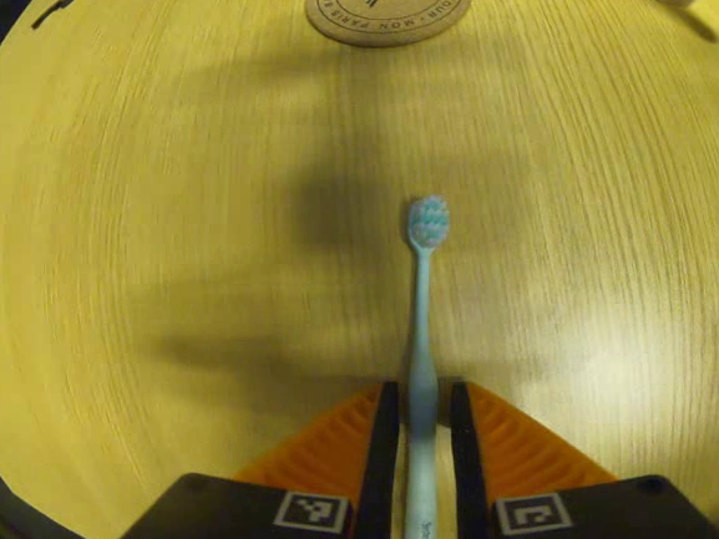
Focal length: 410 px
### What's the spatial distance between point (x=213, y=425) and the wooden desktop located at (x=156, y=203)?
I get 113mm.

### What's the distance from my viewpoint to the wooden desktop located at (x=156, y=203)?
Approximately 168mm.

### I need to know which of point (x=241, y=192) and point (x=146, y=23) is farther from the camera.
Point (x=146, y=23).

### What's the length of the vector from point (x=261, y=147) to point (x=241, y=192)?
I get 24mm.

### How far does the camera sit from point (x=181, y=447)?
Its depth is about 155mm.

